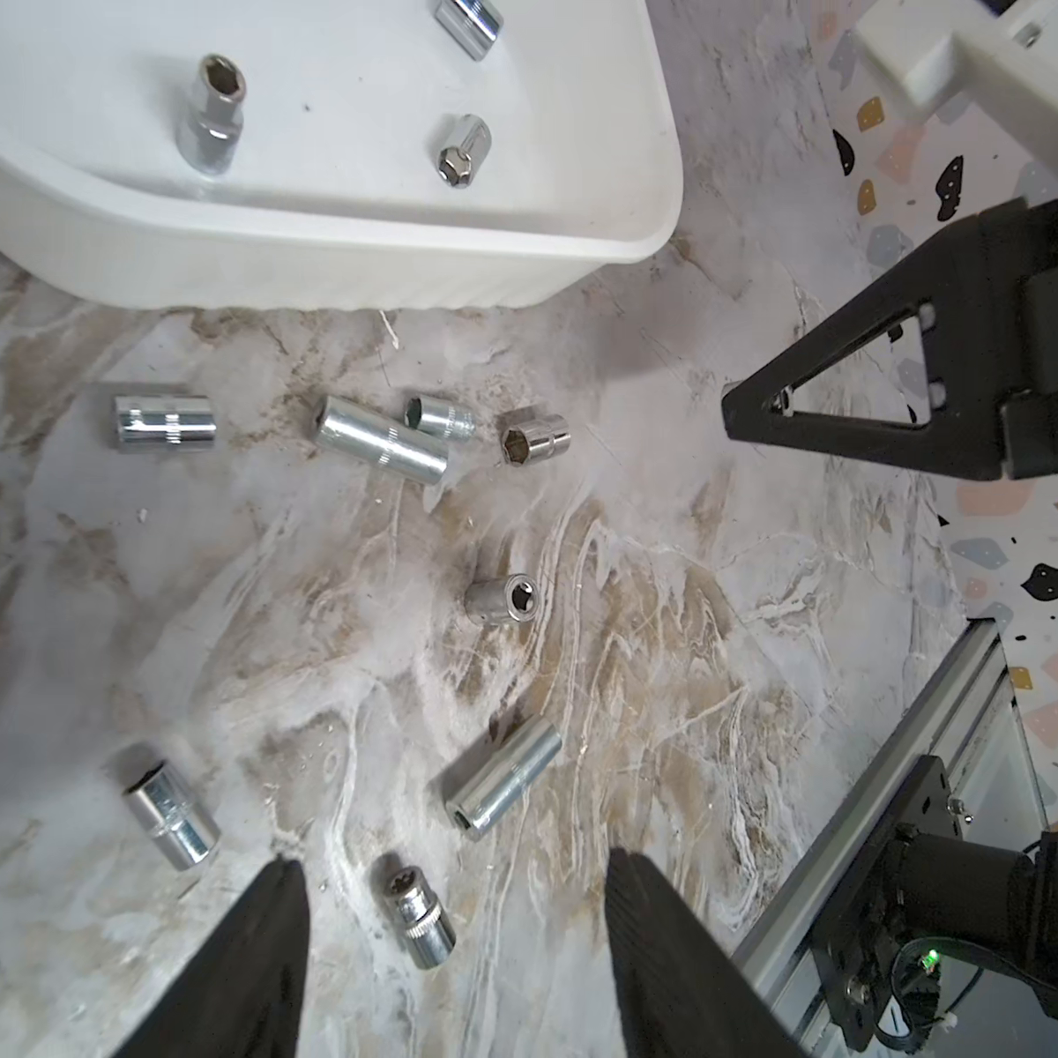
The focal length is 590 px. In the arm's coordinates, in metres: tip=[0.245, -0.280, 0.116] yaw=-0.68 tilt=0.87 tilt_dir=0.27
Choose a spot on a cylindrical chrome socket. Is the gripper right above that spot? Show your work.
Cylindrical chrome socket: at (532, 747)
Where the gripper would land: (262, 792)
Error right in the image ~ 0.093 m
Error up in the image ~ 0.008 m
Image right, in the arm's axes = (cos(yaw), sin(yaw)) = (cos(-0.68), sin(-0.68)) = (0.778, -0.629)
Image up, in the arm's axes = (-sin(yaw), cos(yaw)) = (0.629, 0.778)
Move = error right * image right + error up * image up = 0.093 * (0.778, -0.629) + 0.008 * (0.629, 0.778) = (0.077, -0.052) m
New position = tip + move = (0.245, -0.280) + (0.077, -0.052) = (0.322, -0.332) m
Length of the move = sqrt(0.077**2 + (-0.052)**2) = 0.093 m
Lined up (within 0.02 m)? 0.093 >= 0.02, so no
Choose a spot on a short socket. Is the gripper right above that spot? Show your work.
Short socket: at (466, 145)
Where the gripper would land: (262, 792)
Error right in the image ~ 0.060 m
Error up in the image ~ 0.228 m
Image right, in the arm's axes = (cos(yaw), sin(yaw)) = (cos(-0.68), sin(-0.68)) = (0.778, -0.629)
Image up, in the arm's axes = (-sin(yaw), cos(yaw)) = (0.629, 0.778)
Move = error right * image right + error up * image up = 0.060 * (0.778, -0.629) + 0.228 * (0.629, 0.778) = (0.190, 0.140) m
New position = tip + move = (0.245, -0.280) + (0.190, 0.140) = (0.435, -0.140) m
Length of the move = sqrt(0.190**2 + 0.140**2) = 0.236 m
Lined up (within 0.02 m)? 0.236 >= 0.02, so no
